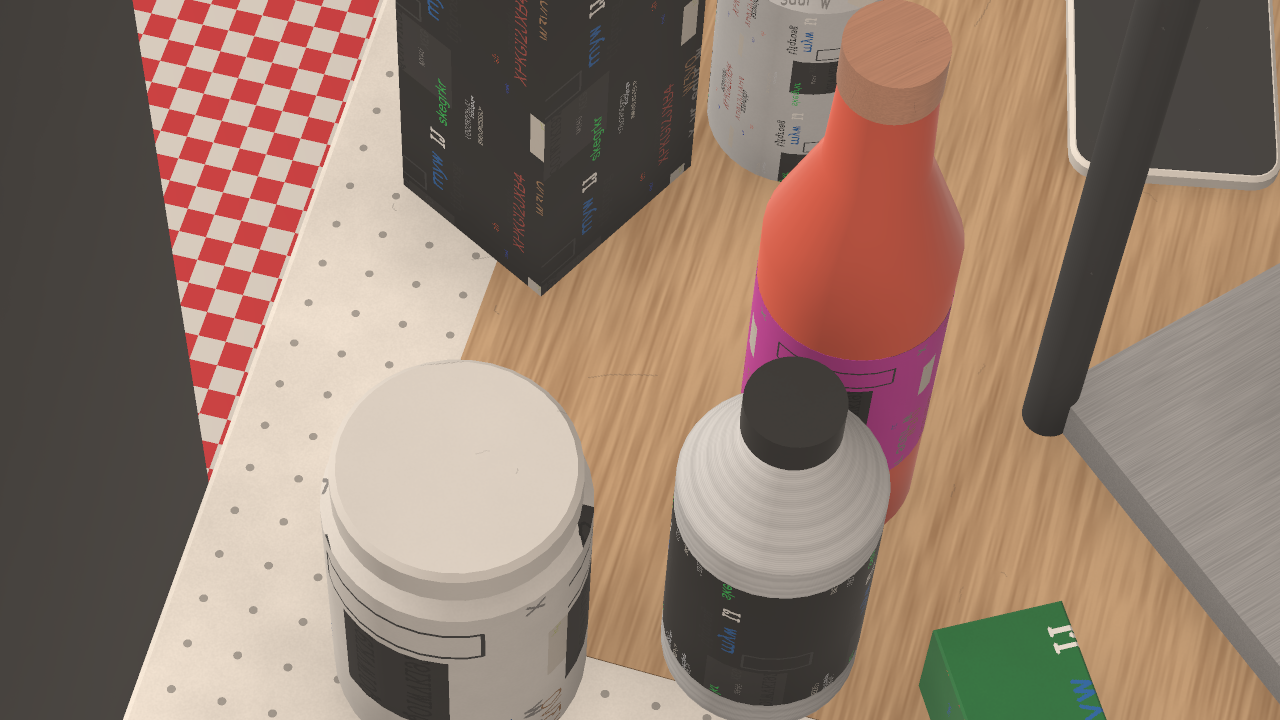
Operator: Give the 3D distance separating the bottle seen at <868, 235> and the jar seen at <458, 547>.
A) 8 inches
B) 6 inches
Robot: B
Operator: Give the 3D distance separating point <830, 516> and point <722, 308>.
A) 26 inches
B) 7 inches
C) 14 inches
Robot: B
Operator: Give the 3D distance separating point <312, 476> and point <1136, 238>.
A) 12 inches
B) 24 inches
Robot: A
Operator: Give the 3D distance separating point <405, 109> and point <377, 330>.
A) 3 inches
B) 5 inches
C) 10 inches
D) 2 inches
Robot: A
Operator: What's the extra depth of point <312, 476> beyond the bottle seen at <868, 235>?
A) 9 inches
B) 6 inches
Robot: B
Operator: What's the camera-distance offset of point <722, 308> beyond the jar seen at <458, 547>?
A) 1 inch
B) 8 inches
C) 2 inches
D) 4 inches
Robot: B
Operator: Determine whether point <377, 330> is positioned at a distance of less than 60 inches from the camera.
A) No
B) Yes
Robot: B
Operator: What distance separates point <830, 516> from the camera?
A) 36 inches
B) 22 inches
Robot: A
